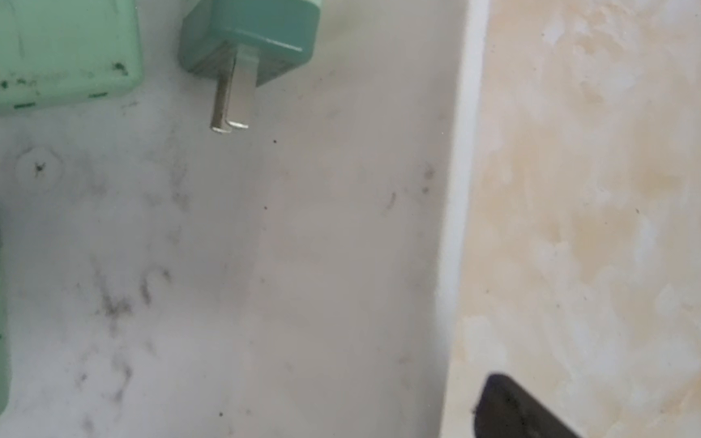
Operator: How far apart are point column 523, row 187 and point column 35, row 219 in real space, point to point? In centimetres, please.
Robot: 16.3
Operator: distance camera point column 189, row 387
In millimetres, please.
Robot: 154
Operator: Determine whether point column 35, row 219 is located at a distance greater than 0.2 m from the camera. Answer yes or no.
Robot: No
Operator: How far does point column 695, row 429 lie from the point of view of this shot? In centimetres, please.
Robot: 25.5
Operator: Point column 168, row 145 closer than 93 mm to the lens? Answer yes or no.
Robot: No
